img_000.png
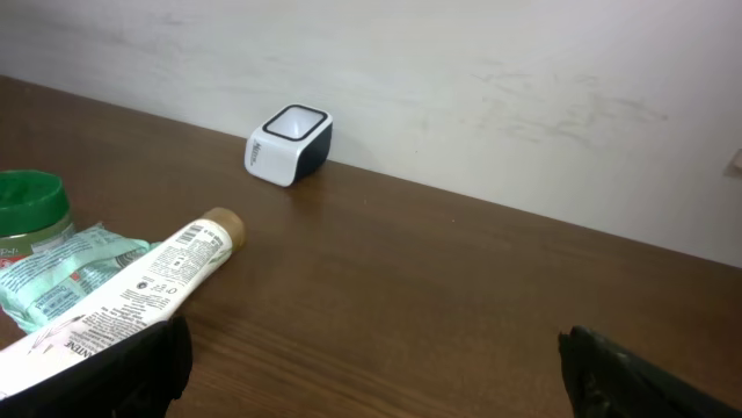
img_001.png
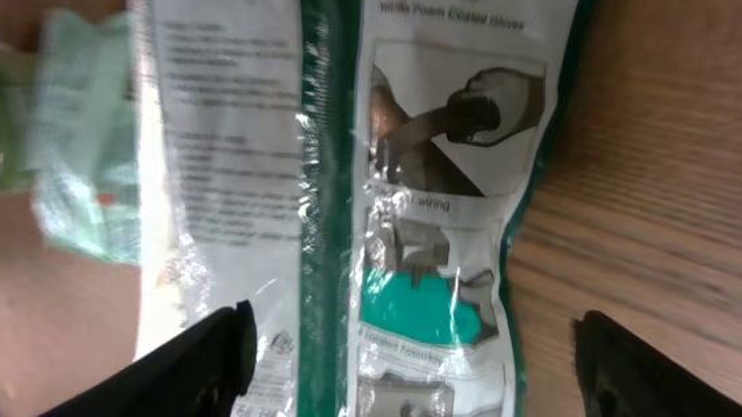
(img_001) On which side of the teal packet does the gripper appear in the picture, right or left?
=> left
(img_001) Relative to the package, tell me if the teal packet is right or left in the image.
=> right
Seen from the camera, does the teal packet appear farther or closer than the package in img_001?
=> closer
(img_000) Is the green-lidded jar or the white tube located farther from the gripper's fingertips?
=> the green-lidded jar
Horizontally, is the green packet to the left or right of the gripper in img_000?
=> left
